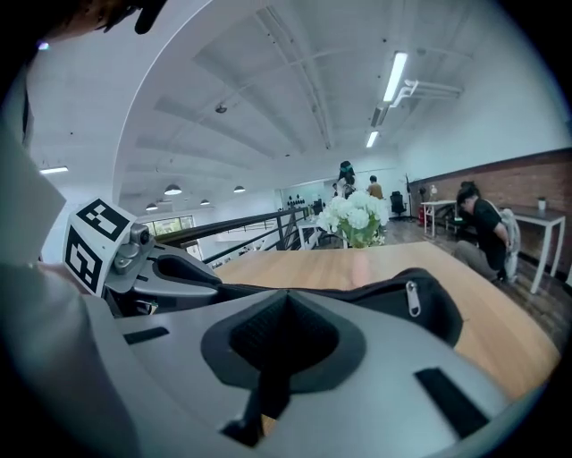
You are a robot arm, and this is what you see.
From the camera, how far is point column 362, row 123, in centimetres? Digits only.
337.2
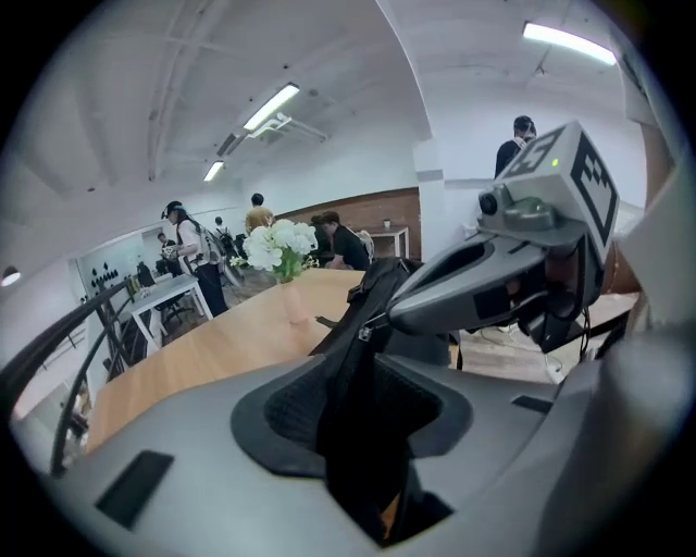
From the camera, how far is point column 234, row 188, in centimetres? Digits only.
426.7
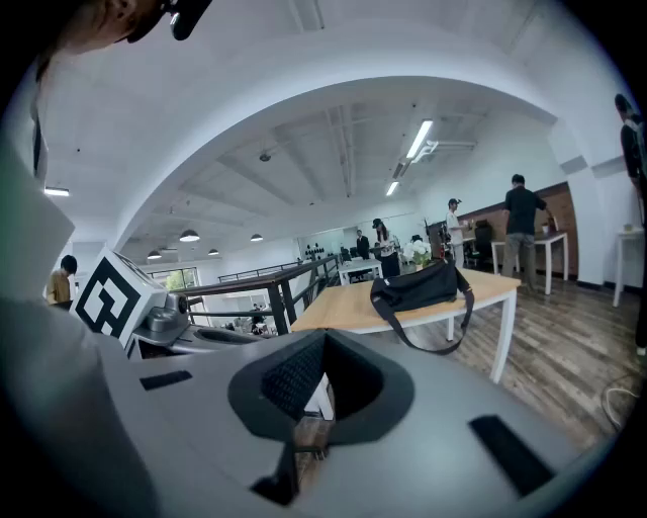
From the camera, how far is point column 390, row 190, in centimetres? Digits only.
492.4
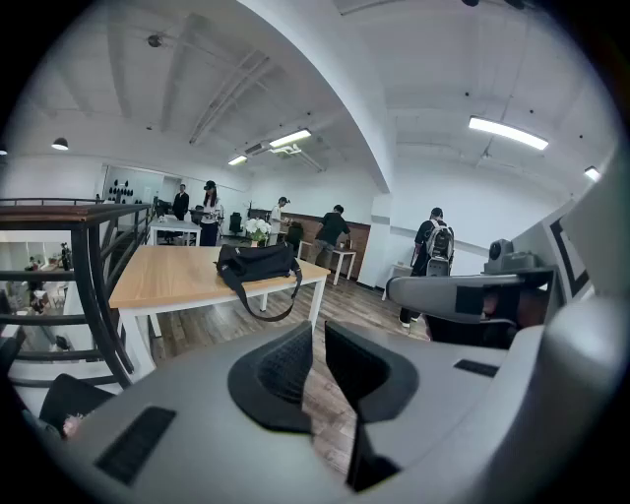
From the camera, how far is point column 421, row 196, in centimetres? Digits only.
252.5
